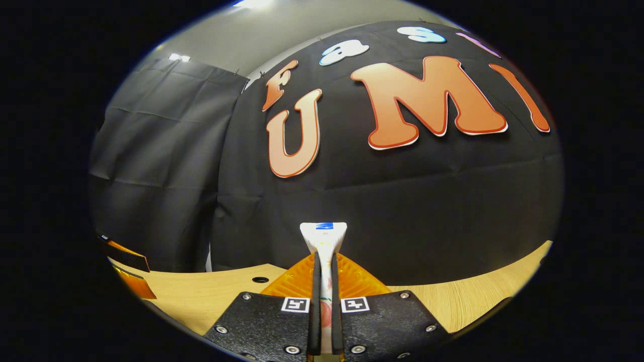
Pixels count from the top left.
The Euclidean distance from point (x=198, y=119) to the tube at (x=324, y=239) measures 97cm.
The camera sees the tube at (x=324, y=239) at a depth of 15cm.
The camera's distance to point (x=401, y=266) comes out to 30cm.
Along the camera's viewing axis, point (x=381, y=164) is 34cm out.
Point (x=373, y=118) is at a depth of 35cm.
The estimated distance from point (x=224, y=285) to point (x=410, y=227) is 53cm.
The scene depth at point (x=410, y=227) is 30cm.
As for point (x=198, y=119) and point (x=224, y=285), the farther away is point (x=198, y=119).
